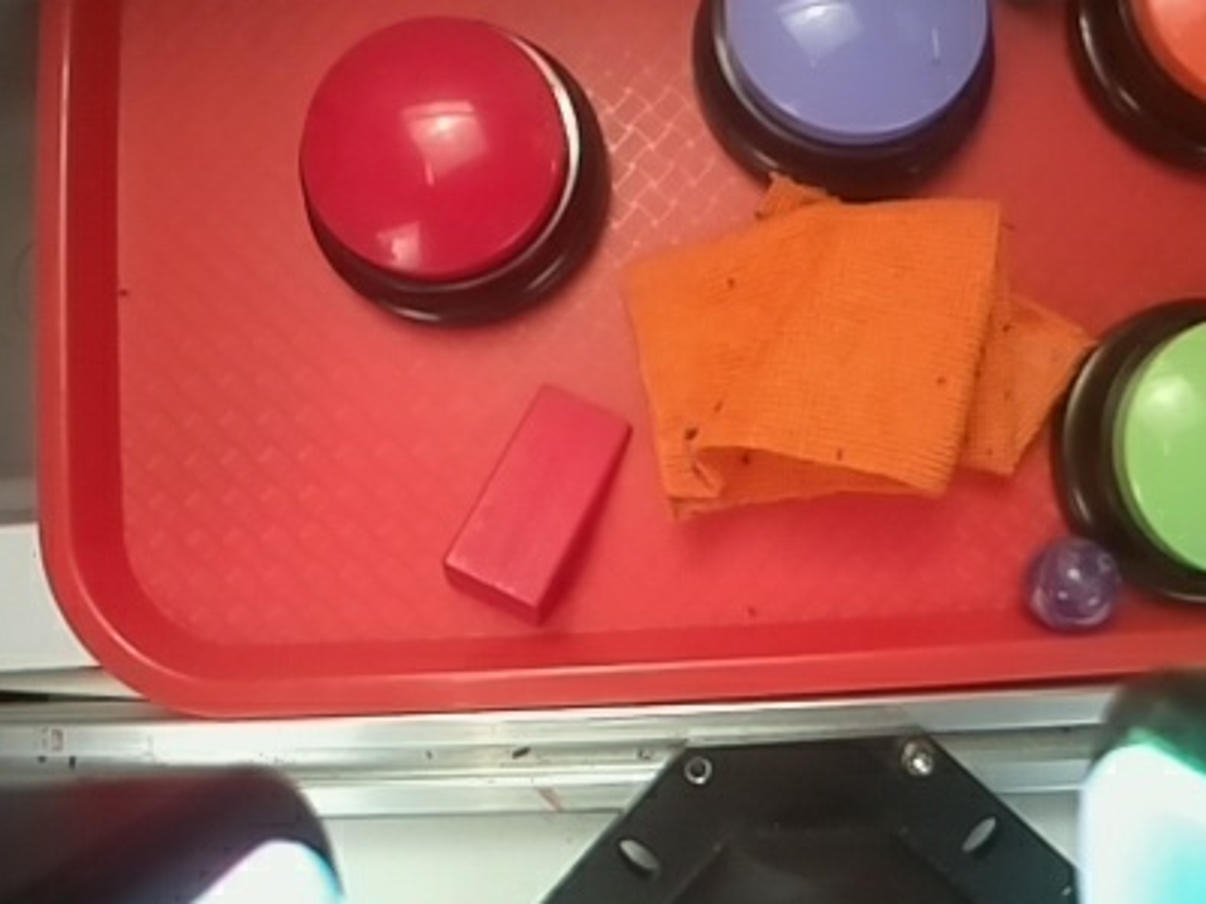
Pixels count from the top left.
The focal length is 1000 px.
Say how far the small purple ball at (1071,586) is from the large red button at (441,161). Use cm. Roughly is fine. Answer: ~21 centimetres
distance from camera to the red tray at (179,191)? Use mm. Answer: ~305 millimetres
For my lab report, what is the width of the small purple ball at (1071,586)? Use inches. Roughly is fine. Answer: ~1 inch
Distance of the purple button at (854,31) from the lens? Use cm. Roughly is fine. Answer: ~27 centimetres
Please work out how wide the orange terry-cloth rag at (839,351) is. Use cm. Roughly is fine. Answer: ~8 centimetres
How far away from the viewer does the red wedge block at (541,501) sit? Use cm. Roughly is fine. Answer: ~29 centimetres
